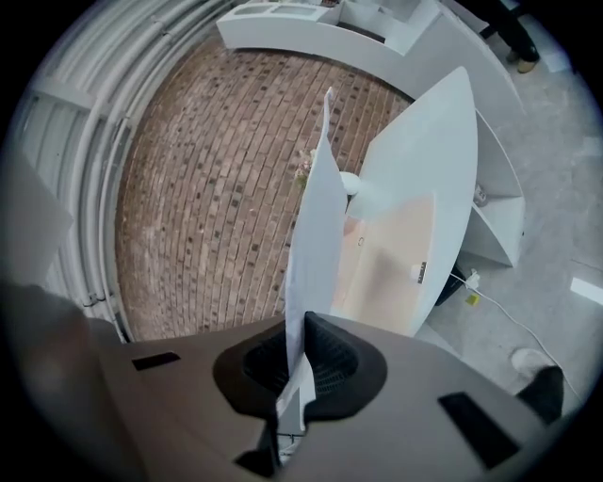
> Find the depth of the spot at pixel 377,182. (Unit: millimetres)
525 millimetres
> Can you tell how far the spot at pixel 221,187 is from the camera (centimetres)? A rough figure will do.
76 centimetres
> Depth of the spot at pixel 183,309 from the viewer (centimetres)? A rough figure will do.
90 centimetres
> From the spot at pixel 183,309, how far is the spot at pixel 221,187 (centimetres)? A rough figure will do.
100 centimetres
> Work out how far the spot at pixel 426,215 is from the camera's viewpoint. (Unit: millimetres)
254 millimetres
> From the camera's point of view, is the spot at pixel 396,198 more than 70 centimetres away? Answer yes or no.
no
